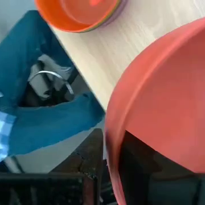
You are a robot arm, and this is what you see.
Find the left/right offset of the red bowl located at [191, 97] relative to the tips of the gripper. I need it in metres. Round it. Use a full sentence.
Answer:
With respect to the gripper tips, the lateral displacement of the red bowl located at [191, 97] is 0.07 metres to the right.
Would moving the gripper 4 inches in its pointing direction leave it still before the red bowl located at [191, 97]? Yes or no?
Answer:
No
